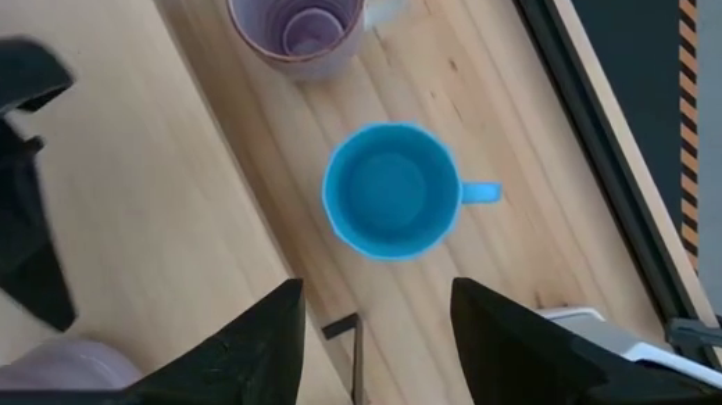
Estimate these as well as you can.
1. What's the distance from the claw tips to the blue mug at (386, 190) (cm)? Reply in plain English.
The gap between the jaw tips and the blue mug at (386, 190) is about 27 centimeters.
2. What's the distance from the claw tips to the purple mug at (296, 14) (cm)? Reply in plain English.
The gap between the jaw tips and the purple mug at (296, 14) is about 32 centimeters.
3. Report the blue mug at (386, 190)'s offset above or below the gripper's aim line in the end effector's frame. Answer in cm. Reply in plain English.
The up/down move of the end effector in its own frame that lines it up with the blue mug at (386, 190) is 6 centimeters down.
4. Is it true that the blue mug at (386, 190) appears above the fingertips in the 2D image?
Yes.
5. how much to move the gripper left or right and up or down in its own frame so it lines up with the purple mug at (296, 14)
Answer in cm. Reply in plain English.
The in-plane displacement from the gripper axis to the purple mug at (296, 14) amounts to 5 centimeters left and 8 centimeters up.
